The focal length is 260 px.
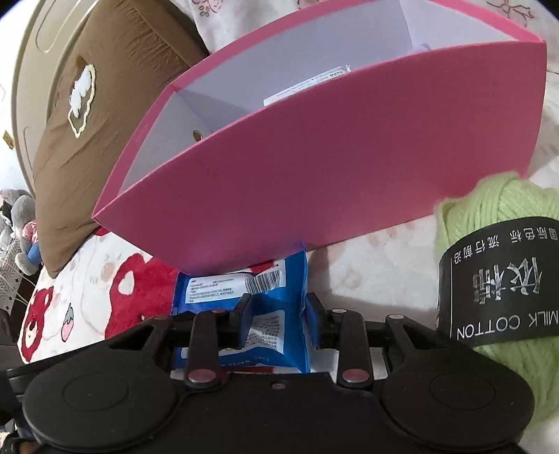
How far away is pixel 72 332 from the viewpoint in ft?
0.906

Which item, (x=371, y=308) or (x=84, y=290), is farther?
(x=84, y=290)

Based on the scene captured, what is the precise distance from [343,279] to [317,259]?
23 millimetres

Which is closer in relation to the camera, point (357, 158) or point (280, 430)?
point (280, 430)

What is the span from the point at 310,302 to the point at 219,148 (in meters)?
0.077

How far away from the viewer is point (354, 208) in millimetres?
129

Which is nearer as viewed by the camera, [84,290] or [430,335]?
[430,335]

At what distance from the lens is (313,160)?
102mm

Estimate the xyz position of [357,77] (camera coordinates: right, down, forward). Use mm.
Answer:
(26, -53, 69)

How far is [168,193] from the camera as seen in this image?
114 millimetres

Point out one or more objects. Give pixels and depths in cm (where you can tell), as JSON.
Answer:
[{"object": "green yarn", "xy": [507, 279]}, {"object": "brown pillow", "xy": [105, 115], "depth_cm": 27.6}, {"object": "pink box", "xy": [332, 168], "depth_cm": 10.5}]

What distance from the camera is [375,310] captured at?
0.408 feet

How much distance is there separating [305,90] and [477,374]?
9.9cm

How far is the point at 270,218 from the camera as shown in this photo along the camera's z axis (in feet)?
0.444

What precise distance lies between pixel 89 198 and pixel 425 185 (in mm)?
450

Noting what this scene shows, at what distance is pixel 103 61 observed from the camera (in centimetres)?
23.3

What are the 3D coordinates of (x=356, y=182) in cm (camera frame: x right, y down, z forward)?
(3.6, -2.7, 11.2)

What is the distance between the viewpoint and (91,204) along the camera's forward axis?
349 mm
